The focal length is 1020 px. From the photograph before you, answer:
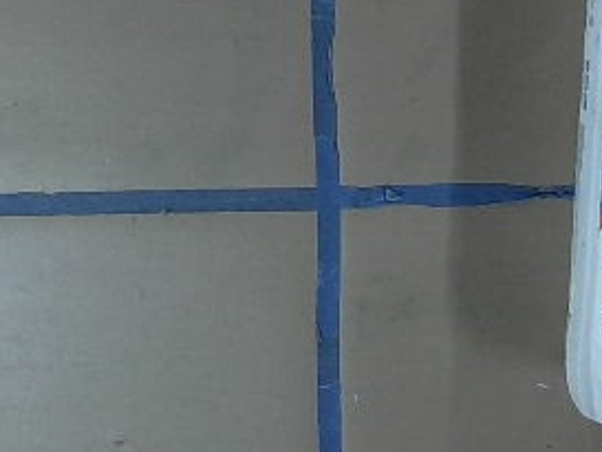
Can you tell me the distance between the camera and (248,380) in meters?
0.456

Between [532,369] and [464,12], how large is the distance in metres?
0.160

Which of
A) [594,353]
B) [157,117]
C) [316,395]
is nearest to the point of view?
[594,353]

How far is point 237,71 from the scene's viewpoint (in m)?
0.421

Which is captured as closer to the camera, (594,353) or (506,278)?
(594,353)

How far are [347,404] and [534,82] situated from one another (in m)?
0.163

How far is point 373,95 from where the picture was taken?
16.65 inches

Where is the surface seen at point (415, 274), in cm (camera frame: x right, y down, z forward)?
(5.0, 2.1, 44.3)

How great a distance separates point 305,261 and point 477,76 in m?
0.108

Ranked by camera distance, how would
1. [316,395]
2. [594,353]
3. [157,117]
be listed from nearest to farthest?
[594,353] → [157,117] → [316,395]

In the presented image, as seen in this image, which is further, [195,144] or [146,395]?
[146,395]

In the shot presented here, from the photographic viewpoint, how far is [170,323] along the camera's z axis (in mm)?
449

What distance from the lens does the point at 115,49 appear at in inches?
16.48

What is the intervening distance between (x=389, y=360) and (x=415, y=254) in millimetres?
49

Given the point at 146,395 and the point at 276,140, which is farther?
the point at 146,395

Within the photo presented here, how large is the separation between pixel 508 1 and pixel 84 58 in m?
0.177

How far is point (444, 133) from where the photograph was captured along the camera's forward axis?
42.7 cm

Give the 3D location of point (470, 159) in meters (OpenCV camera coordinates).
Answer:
(0.072, -0.028, 0.430)

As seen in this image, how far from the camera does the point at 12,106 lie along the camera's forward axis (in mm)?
425

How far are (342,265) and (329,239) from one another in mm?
13

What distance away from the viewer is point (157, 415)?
460mm

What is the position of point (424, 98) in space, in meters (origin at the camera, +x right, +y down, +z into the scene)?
(0.052, -0.054, 0.423)

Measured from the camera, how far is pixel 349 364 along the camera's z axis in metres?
0.454
